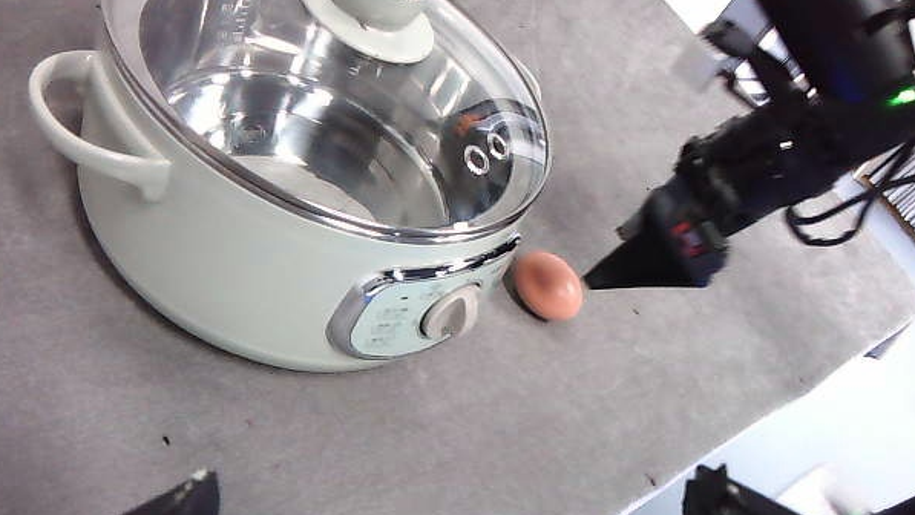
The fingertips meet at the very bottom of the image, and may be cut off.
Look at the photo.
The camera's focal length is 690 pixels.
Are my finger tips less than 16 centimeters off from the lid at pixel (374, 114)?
no
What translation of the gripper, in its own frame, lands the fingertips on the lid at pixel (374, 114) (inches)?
left: 2.2 inches / up: 2.3 inches / forward: 15.2 inches
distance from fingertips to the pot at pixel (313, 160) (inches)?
roughly 15.9 inches
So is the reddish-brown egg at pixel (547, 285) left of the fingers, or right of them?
right
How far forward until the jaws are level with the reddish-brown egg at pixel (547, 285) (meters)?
roughly 0.393 meters
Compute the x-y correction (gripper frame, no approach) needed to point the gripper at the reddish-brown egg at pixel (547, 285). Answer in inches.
right: 2.7 inches / down: 2.6 inches
